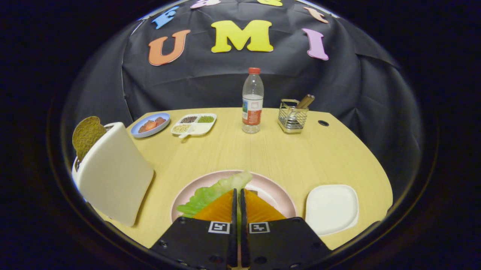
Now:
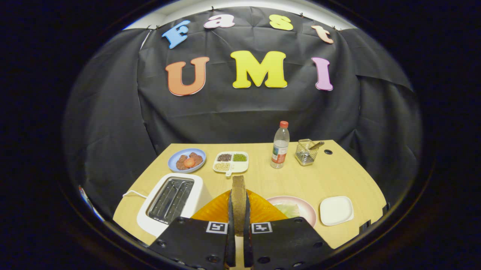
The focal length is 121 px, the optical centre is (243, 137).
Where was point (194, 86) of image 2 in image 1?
[172, 54]
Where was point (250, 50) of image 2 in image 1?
[232, 20]
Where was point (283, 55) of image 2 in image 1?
[269, 23]
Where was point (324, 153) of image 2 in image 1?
[318, 123]
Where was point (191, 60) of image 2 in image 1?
[173, 34]
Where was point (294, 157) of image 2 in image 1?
[276, 122]
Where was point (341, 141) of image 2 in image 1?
[341, 118]
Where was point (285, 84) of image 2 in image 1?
[270, 49]
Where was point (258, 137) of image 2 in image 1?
[237, 103]
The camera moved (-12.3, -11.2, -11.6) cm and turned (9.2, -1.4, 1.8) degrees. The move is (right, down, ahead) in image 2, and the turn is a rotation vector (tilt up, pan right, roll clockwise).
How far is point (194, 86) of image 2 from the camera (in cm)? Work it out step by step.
Match in image 1: (172, 54)
Lens distortion: too large to triangulate
Depth ≈ 67.8 cm
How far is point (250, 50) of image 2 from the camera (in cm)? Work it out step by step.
Match in image 1: (232, 20)
Lens distortion: too large to triangulate
Depth ≈ 58.8 cm
